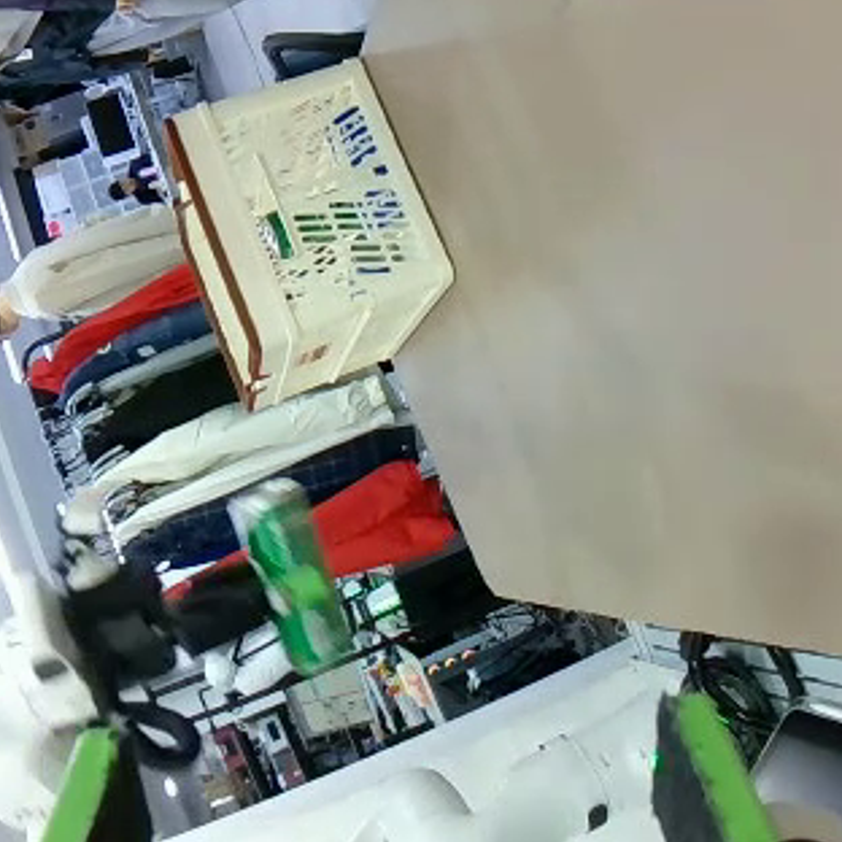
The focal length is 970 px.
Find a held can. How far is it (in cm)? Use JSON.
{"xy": [290, 576], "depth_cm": 66.1}
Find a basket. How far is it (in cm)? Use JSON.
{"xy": [317, 225], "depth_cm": 88.3}
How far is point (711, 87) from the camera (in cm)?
43.8
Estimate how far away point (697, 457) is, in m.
0.601
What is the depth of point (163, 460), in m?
2.143
